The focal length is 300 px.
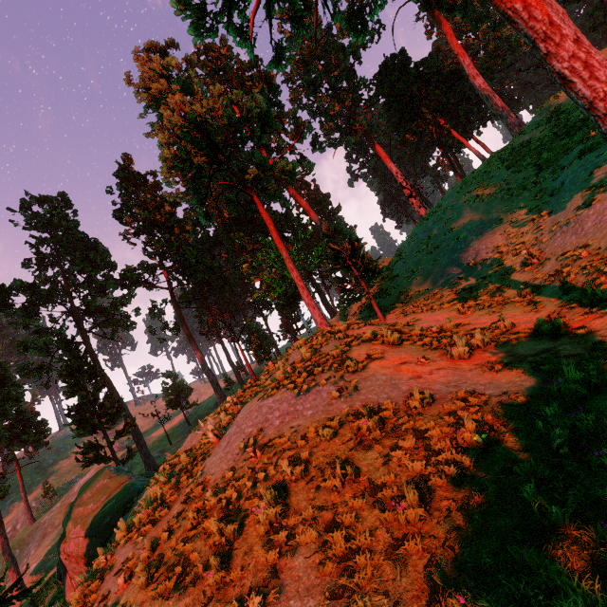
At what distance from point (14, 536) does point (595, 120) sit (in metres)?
70.2

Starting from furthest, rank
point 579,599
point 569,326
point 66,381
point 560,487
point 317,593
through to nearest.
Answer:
1. point 66,381
2. point 569,326
3. point 317,593
4. point 560,487
5. point 579,599

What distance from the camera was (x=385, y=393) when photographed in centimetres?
679

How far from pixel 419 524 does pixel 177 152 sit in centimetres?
1929

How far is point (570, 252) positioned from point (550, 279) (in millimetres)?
1228

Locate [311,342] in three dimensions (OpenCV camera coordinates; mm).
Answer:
(353, 1725, 13305)

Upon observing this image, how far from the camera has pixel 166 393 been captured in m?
44.3

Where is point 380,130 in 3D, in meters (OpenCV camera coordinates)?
(15.10, -33.81, 59.28)

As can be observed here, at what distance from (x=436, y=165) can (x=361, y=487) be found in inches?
3002

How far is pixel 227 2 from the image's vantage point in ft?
29.3

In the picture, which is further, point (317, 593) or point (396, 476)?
point (396, 476)

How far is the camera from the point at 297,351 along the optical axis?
13.9m

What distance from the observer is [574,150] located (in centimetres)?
1603

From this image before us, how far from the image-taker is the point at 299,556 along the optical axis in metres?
4.13

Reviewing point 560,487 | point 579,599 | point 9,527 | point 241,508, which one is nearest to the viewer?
point 579,599

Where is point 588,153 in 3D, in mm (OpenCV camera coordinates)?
(13184, -6954, 14039)

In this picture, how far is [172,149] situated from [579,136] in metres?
22.9

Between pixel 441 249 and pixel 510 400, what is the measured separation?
16259 millimetres

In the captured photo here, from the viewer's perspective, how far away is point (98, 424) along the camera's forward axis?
27.2 meters

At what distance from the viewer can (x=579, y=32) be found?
80.2 feet

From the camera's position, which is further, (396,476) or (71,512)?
(71,512)

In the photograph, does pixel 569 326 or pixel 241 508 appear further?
pixel 569 326

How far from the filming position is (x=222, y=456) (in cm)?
780
